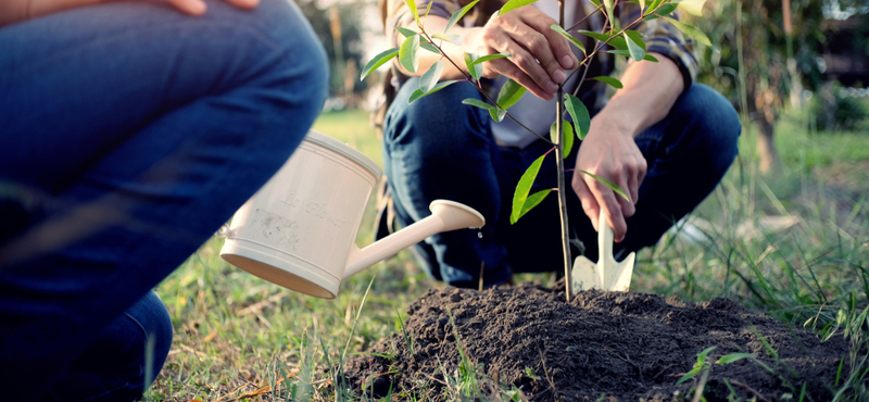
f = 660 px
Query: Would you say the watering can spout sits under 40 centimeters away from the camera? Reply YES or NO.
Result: NO.
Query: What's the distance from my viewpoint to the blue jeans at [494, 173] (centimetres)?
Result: 124.3
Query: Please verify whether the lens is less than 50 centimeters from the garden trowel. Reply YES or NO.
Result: NO.
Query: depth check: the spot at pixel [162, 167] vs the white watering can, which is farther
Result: white watering can
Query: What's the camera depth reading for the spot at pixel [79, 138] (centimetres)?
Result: 64.4
